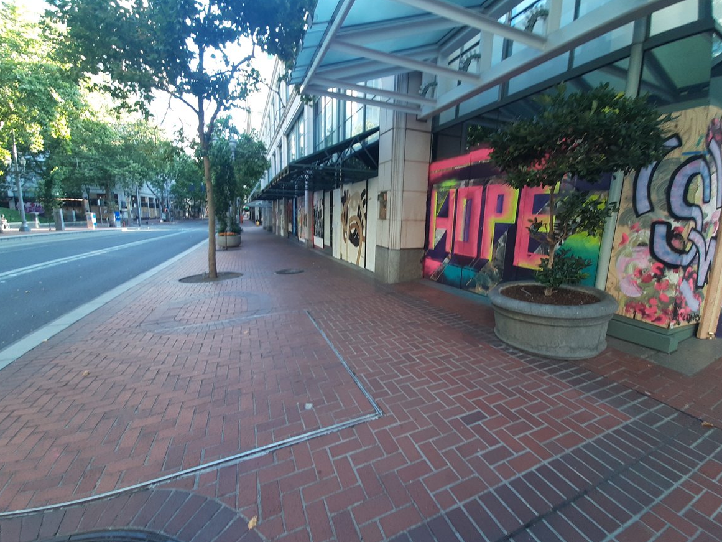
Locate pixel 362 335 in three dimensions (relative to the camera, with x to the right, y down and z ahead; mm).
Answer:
(23, 971, 4759)

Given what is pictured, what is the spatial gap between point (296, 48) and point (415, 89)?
3.00 m

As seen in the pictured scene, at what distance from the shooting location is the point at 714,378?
341 cm

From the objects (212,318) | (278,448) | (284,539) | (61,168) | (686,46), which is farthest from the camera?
(61,168)

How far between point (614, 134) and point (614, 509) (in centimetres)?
333

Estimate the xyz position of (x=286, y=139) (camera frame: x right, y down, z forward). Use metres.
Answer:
(-5.47, -9.66, 23.23)

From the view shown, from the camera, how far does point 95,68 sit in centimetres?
694

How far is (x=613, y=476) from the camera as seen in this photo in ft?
7.08

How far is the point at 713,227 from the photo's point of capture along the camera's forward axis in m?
4.13

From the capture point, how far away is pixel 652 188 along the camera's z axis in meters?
3.95

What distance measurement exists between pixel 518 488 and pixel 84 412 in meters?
3.68

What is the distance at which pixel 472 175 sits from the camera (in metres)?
6.71

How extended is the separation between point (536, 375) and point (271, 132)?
107ft

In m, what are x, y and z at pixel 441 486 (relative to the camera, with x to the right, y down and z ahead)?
(0.54, 1.44, 2.09)

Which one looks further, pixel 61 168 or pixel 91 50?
pixel 61 168

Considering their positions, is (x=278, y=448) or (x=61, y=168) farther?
(x=61, y=168)

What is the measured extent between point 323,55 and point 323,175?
23.6 feet

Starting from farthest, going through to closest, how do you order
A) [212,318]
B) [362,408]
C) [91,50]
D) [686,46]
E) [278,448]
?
[91,50]
[212,318]
[686,46]
[362,408]
[278,448]

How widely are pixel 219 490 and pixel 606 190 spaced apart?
18.6ft

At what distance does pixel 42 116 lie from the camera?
18182mm

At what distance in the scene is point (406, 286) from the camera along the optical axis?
788 centimetres

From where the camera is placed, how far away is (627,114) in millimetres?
3210

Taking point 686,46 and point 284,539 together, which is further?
point 686,46
